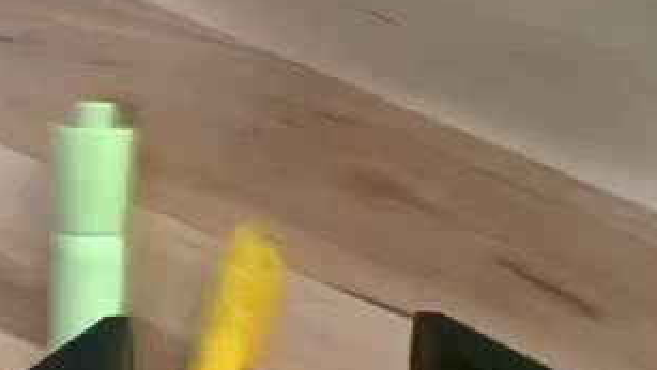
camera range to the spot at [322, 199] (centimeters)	16
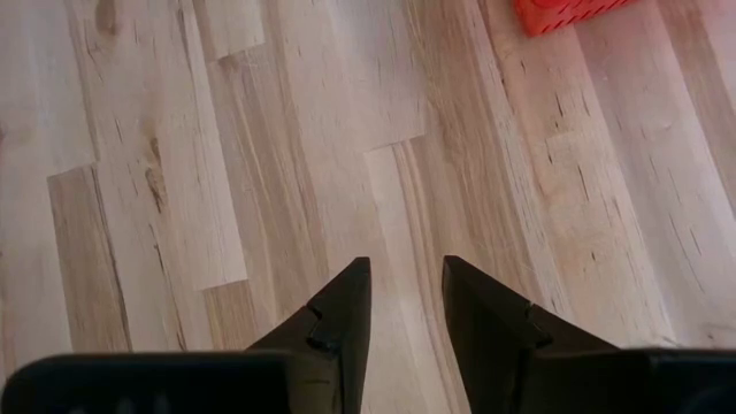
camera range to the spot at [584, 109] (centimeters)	21
